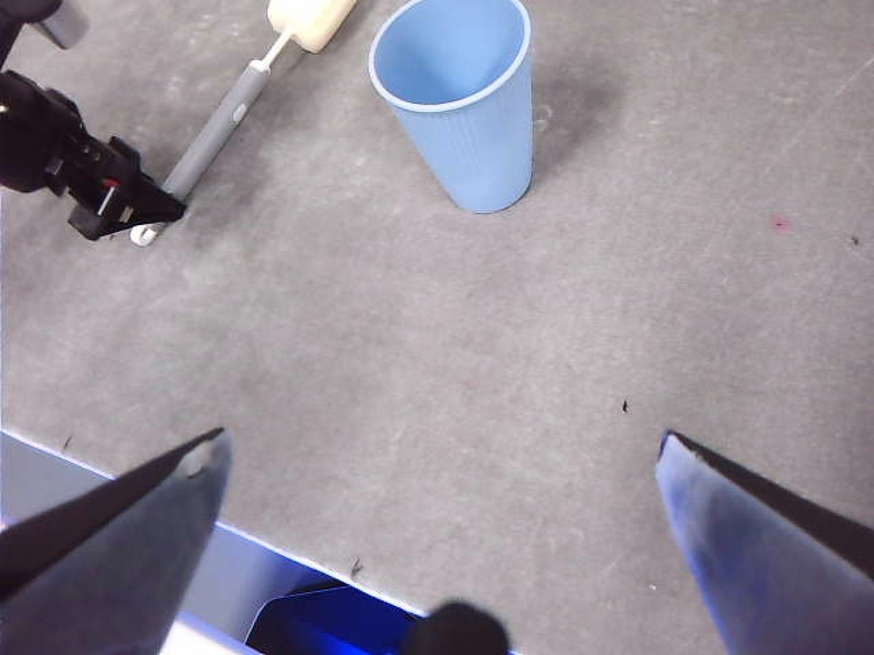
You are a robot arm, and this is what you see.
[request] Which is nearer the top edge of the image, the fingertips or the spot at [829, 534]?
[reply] The fingertips are nearer the top of the image than the spot at [829, 534].
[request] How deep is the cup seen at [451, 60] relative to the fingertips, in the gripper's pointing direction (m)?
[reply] The cup seen at [451, 60]: 0.270m.
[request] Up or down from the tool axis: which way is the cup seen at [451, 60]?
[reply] Go up.
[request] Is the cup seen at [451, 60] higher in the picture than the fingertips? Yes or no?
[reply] Yes.
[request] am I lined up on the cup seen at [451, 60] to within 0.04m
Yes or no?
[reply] no
